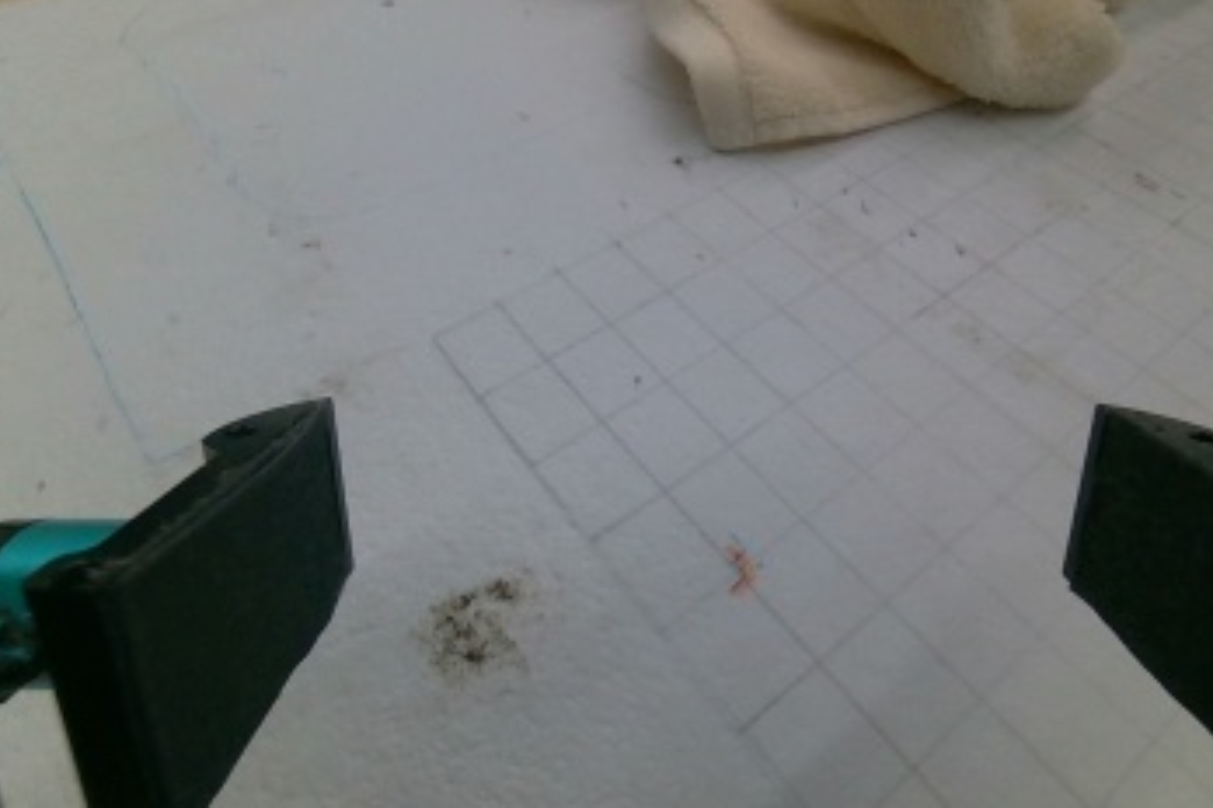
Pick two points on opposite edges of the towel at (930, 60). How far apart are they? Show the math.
Physical size ≈ 14.4 cm
Edge pixels: (681, 60), (1117, 60)
Apparent size = 1117 - 681 = 436 px
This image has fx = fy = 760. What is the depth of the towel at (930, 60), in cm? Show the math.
Distance from the camera = focal length * physical size / apparent size = 760 * 14.4 / 436 = 25.1 cm
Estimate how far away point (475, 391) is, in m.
0.185
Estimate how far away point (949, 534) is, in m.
0.164
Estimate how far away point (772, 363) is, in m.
0.192
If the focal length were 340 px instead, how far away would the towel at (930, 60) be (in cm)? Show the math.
Distance from the camera = focal length * physical size / apparent size = 340 * 14.4 / 436 = 11.2 cm
